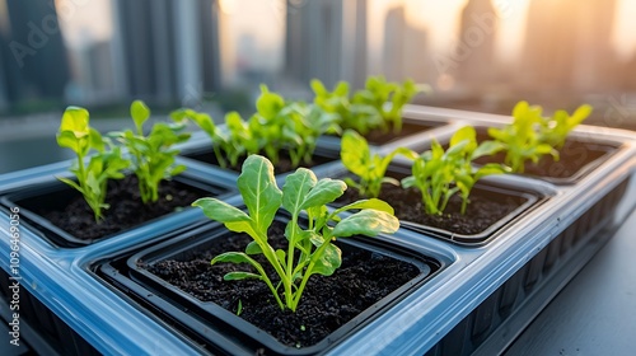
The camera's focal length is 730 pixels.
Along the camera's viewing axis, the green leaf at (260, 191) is 27.4 cm out.
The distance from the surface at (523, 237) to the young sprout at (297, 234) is 11.1 cm.
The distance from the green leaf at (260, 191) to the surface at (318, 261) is 3.4 cm.
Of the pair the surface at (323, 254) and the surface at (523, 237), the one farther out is the surface at (523, 237).
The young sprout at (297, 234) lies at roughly 27.7 cm from the camera.
